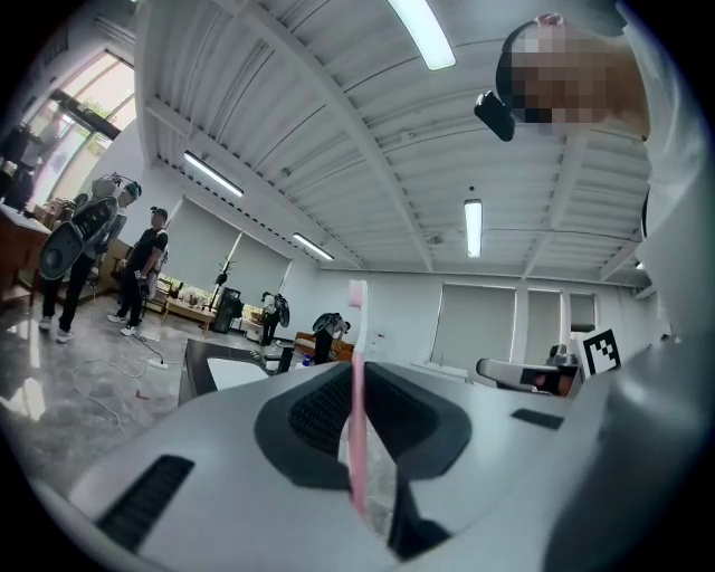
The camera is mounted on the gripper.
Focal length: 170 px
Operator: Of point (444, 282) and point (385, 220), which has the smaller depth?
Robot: point (385, 220)
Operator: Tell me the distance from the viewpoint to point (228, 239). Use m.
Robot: approximately 3.61 metres
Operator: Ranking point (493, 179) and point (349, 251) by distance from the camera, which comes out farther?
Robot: point (349, 251)
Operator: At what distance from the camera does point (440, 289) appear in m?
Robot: approximately 3.58 metres
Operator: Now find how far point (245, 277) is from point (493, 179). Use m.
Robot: approximately 5.38 metres
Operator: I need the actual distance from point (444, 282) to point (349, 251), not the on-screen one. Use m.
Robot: approximately 2.40 metres
